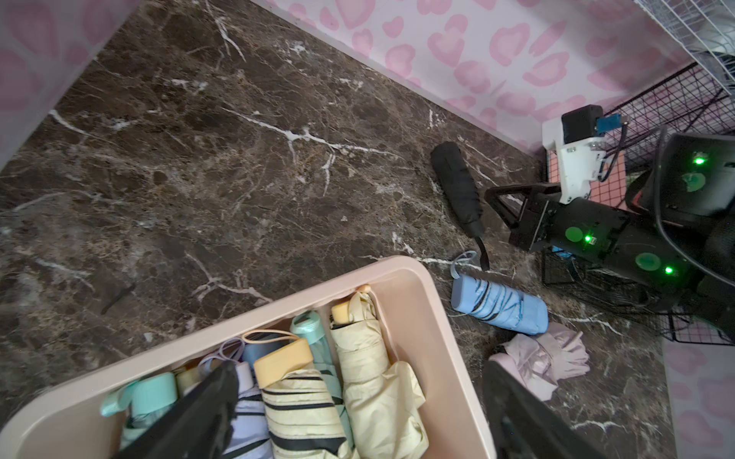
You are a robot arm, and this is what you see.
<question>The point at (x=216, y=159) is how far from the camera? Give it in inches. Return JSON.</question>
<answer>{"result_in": 13.5}</answer>
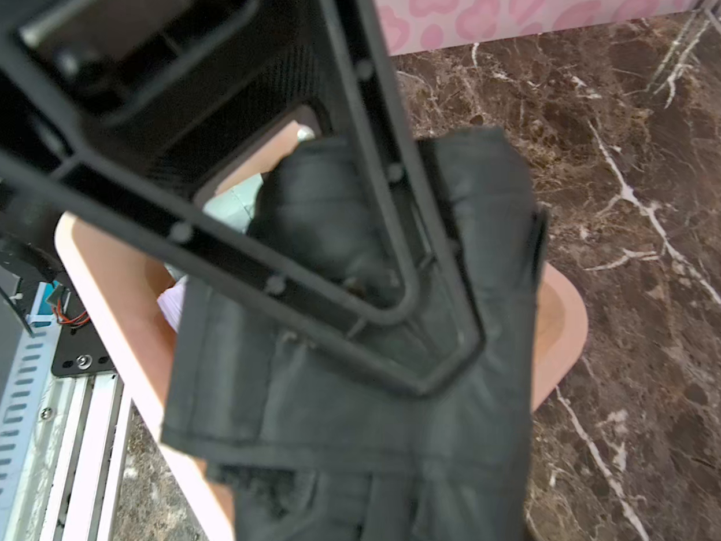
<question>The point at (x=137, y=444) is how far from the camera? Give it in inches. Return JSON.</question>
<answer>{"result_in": 13.4}</answer>
